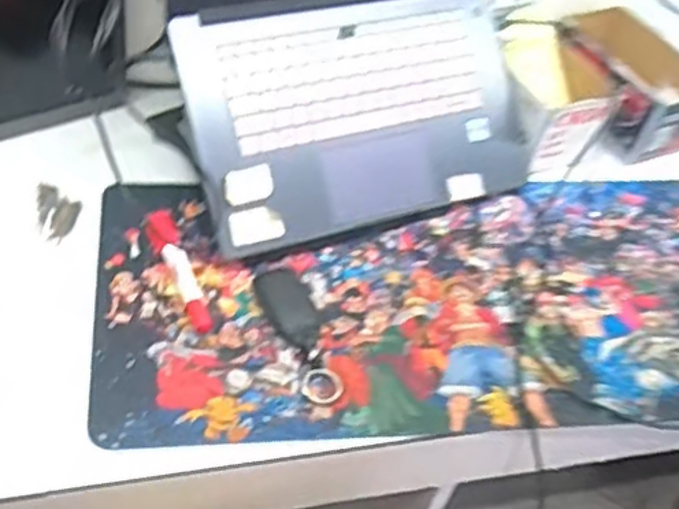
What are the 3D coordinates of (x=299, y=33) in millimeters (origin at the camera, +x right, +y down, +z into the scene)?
(-39, -212, 755)

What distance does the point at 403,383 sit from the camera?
693mm

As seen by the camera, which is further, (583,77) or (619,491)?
(619,491)

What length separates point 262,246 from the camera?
74.5 cm

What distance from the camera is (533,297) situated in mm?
779

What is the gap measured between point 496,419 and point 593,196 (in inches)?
12.50

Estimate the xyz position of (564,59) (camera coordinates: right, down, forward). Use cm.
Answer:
(25.0, -21.8, 90.4)

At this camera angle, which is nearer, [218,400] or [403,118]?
[218,400]

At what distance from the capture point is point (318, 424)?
656mm

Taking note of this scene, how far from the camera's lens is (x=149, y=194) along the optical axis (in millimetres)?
741

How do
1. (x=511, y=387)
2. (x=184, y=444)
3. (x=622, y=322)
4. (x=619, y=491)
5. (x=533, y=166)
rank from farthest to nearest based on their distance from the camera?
(x=619, y=491) → (x=533, y=166) → (x=622, y=322) → (x=511, y=387) → (x=184, y=444)

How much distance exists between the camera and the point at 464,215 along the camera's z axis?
32.84 inches

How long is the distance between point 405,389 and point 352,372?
0.048 metres

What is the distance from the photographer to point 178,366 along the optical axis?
0.671 metres

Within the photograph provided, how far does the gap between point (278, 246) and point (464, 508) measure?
0.899 metres

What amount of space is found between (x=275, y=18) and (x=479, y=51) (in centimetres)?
22.8

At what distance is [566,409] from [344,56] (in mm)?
385

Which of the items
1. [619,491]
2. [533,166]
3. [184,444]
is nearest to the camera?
[184,444]

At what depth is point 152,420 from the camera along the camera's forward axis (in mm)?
635

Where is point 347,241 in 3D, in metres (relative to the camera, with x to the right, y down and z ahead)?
(0.007, -0.013, 0.793)

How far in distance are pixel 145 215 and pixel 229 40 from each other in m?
0.182

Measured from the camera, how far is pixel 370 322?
731 mm

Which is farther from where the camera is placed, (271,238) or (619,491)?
(619,491)
